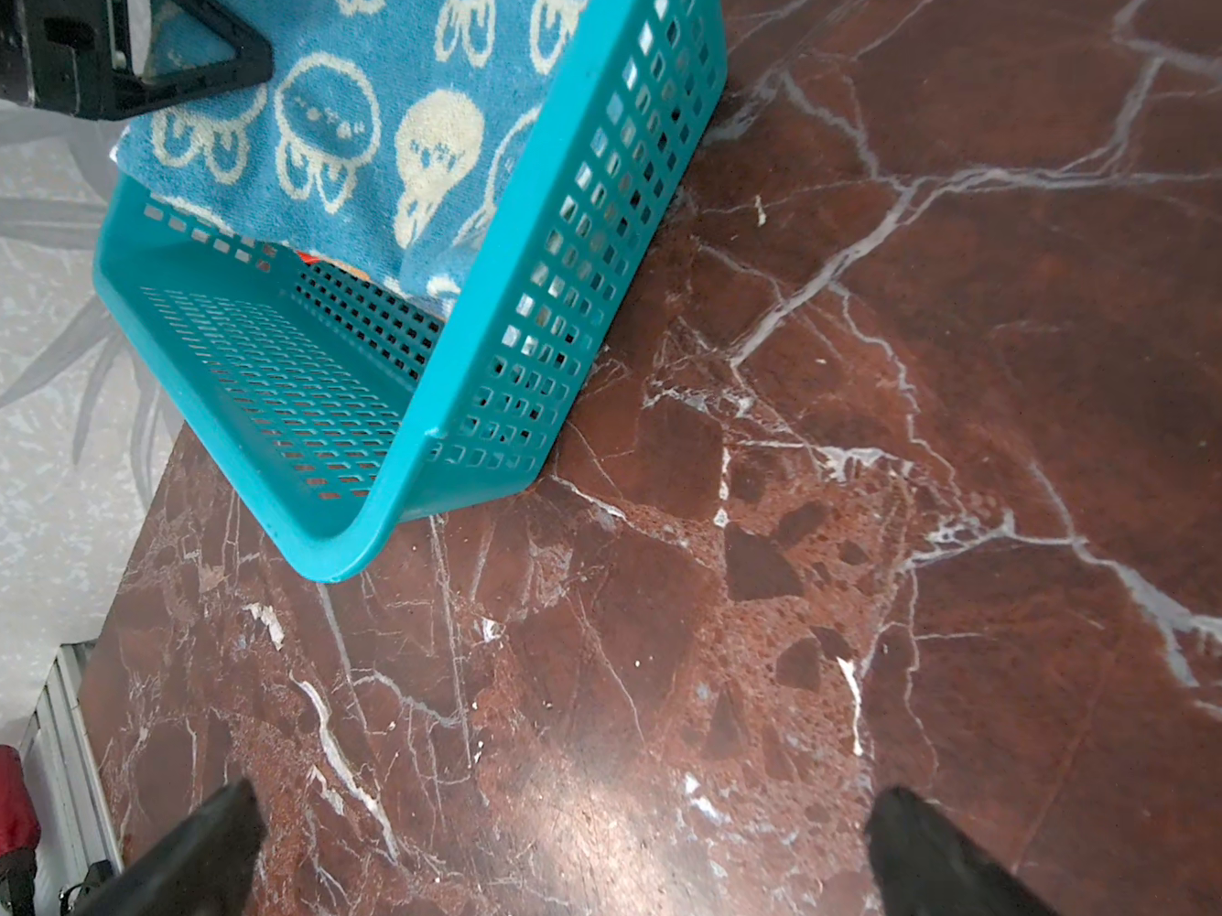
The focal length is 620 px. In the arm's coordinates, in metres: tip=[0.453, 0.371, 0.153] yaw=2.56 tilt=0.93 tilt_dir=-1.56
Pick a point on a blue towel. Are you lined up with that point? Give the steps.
Blue towel: pixel (354, 161)
Where the gripper would land, going straight down: (803, 715)
Gap right in the image ≈ -0.164 m
Gap up in the image ≈ 0.232 m
Image right, in the arm's axes = (cos(yaw), sin(yaw)) = (cos(2.56), sin(2.56)) = (-0.836, 0.549)
Image up, in the arm's axes = (-sin(yaw), cos(yaw)) = (-0.549, -0.836)
Move = gap right × image right + gap up × image up = -0.164 × (-0.836, 0.549) + 0.232 × (-0.549, -0.836) = (0.010, -0.284) m
Goal = tip + move = (0.453, 0.371) + (0.010, -0.284) = (0.463, 0.087) m
Distance to move = √(0.010² + (-0.284)²) = 0.284 m
Lined up (within 0.02 m)? 0.284 ≥ 0.02, so no
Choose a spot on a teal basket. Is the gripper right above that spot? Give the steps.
Teal basket: pixel (367, 416)
Where the gripper would land, going straight down: (803, 715)
Gap right in the image ≈ -0.189 m
Gap up in the image ≈ 0.124 m
Image right, in the arm's axes = (cos(yaw), sin(yaw)) = (cos(2.56), sin(2.56)) = (-0.836, 0.549)
Image up, in the arm's axes = (-sin(yaw), cos(yaw)) = (-0.549, -0.836)
Move = gap right × image right + gap up × image up = -0.189 × (-0.836, 0.549) + 0.124 × (-0.549, -0.836) = (0.090, -0.207) m
Goal = tip + move = (0.453, 0.371) + (0.090, -0.207) = (0.543, 0.164) m
Distance to move = √(0.090² + (-0.207)²) = 0.226 m
Lined up (within 0.02 m)? 0.226 ≥ 0.02, so no
